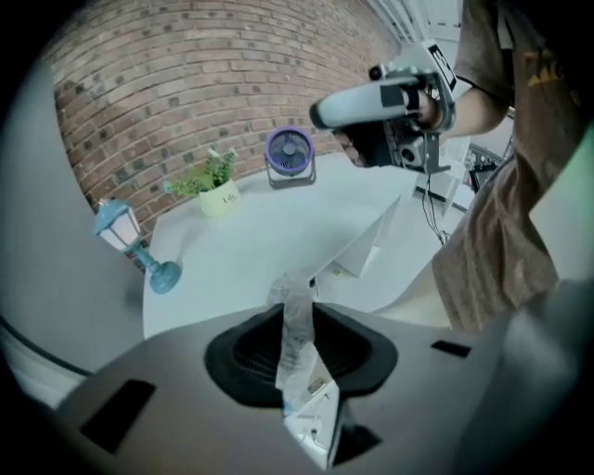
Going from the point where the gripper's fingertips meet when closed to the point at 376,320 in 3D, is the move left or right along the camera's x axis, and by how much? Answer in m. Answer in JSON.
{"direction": "right", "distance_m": 0.039}

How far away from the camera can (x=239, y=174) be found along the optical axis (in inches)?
24.50

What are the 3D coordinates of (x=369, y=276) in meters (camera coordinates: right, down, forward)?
(0.557, 0.300, 0.987)

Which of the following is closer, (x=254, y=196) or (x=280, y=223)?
(x=280, y=223)

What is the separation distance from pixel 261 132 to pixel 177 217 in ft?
1.755

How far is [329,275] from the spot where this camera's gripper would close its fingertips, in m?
0.986

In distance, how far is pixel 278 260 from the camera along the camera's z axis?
25.3 cm

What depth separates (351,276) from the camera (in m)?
1.003

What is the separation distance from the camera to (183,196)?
1.602 feet

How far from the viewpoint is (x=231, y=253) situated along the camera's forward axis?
27.0 cm

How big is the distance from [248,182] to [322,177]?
32.0 centimetres

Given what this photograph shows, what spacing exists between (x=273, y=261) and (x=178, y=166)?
1.846ft

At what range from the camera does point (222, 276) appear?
23.0 centimetres

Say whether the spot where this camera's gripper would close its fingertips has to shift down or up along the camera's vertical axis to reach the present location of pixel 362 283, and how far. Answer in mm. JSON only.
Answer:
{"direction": "down", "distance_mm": 290}

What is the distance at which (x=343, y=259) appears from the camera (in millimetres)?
1039

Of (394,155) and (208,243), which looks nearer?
(394,155)

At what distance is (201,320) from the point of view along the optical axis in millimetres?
171

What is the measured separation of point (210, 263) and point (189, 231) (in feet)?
0.557

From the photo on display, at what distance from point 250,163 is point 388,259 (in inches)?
48.66

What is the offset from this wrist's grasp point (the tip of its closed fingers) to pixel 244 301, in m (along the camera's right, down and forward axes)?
(-0.089, 0.046, 0.086)

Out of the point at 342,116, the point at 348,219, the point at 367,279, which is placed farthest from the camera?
the point at 367,279

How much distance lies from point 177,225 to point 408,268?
1.481m

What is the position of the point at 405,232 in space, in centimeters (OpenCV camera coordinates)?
(114.5, -5.0, 127.5)

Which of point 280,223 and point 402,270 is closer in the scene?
point 280,223

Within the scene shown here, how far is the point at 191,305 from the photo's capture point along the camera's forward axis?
188mm

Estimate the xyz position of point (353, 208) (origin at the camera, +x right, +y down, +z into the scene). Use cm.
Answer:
(15.3, -7.9, 36.4)

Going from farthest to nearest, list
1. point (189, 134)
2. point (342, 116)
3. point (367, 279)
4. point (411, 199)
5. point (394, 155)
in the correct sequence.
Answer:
point (411, 199), point (367, 279), point (189, 134), point (394, 155), point (342, 116)
